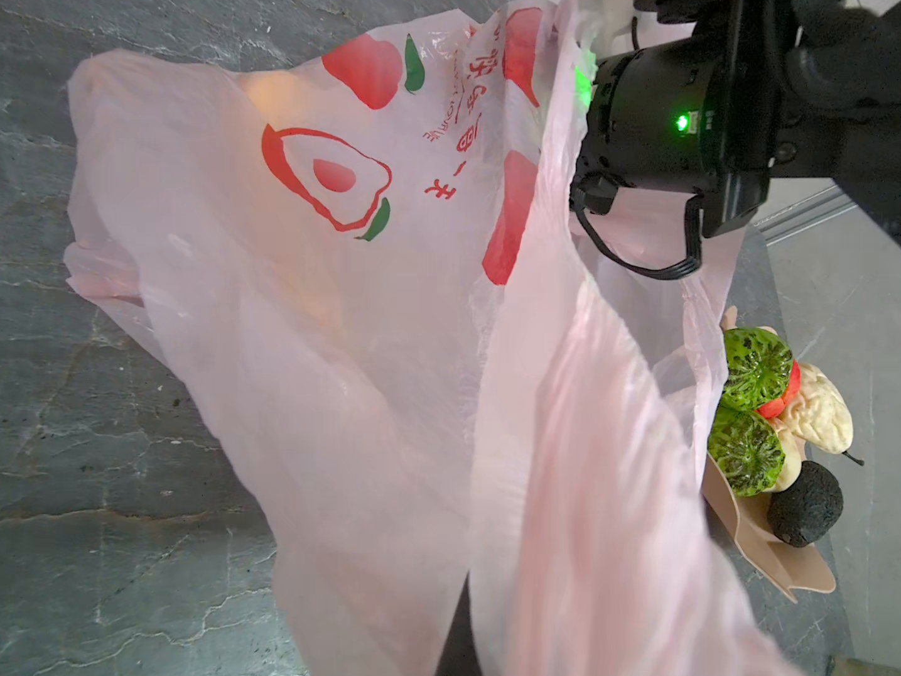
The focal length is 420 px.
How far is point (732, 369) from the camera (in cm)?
35.5
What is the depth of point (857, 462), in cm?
64.5
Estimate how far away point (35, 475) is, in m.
0.150
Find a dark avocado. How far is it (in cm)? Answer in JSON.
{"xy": [803, 507], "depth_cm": 40.0}
